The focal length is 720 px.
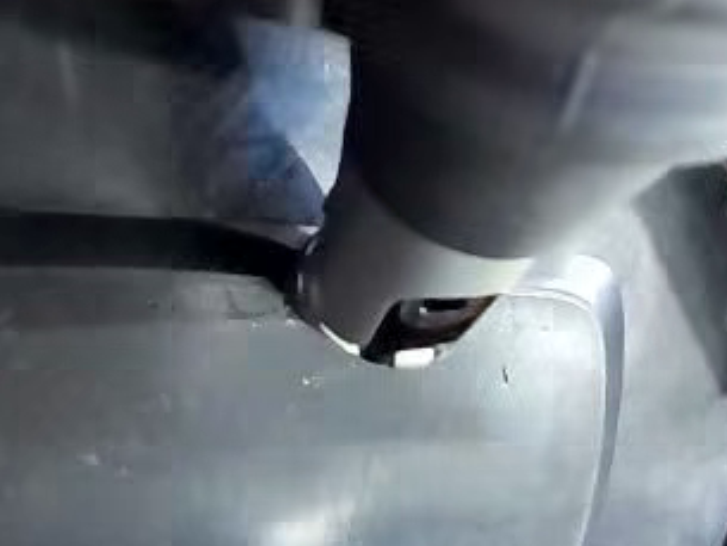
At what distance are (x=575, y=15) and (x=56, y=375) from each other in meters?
0.105

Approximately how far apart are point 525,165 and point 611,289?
0.111 metres

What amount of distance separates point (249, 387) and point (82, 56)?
0.228 feet

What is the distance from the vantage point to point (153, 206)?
13.0cm

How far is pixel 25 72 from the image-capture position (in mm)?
117

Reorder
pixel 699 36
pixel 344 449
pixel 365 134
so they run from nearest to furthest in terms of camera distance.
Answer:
pixel 699 36 < pixel 365 134 < pixel 344 449

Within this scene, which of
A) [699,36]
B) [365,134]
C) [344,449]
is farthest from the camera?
[344,449]

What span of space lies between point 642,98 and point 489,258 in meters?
0.038

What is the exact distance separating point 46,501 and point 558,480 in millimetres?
123

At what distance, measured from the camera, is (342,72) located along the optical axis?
138 millimetres

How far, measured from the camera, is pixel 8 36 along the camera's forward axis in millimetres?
115

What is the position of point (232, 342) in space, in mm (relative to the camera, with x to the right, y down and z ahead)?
(-26, 13, 141)

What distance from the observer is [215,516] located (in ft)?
0.485

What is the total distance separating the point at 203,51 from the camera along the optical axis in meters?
0.128

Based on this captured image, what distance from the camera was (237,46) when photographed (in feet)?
0.428

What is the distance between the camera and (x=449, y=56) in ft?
0.278

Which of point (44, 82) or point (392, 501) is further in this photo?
point (392, 501)

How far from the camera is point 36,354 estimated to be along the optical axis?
5.04 inches

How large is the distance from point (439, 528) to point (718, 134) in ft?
0.387

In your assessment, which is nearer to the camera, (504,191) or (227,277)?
(504,191)

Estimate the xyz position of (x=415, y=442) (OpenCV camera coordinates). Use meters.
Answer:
(0.012, 0.037, 0.166)

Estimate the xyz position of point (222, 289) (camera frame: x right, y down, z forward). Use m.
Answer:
(-0.027, 0.003, 0.139)
